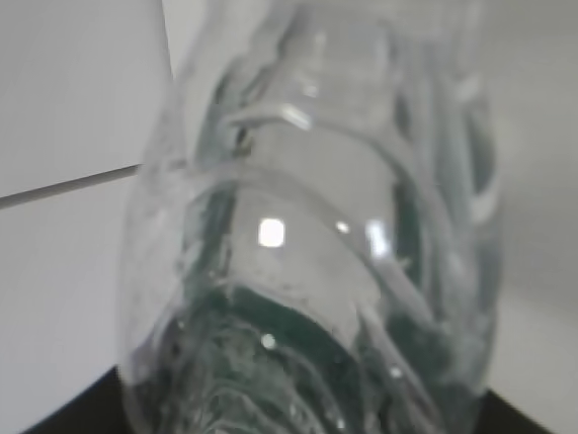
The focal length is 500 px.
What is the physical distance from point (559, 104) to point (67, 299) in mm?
358

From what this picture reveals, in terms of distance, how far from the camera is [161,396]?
0.298ft

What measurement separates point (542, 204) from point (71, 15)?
1.026 feet

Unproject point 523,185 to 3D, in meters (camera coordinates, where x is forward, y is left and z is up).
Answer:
(0.211, -0.098, 0.013)

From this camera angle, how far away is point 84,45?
0.347 metres

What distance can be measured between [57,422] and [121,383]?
0.012m

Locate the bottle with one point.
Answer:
(315, 249)

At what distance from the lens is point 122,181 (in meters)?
0.392

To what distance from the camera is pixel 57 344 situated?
39.7cm

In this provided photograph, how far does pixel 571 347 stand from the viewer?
0.218 m

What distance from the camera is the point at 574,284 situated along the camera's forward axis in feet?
0.685

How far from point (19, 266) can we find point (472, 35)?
33.0 cm

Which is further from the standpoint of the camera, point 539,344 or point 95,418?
point 539,344

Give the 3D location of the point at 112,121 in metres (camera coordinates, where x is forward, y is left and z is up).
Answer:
(0.373, 0.133, 0.072)

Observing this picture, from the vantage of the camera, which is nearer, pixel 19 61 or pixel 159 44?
pixel 19 61

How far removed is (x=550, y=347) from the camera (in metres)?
0.226

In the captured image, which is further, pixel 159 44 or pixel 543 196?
pixel 159 44

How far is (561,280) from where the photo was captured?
212 mm
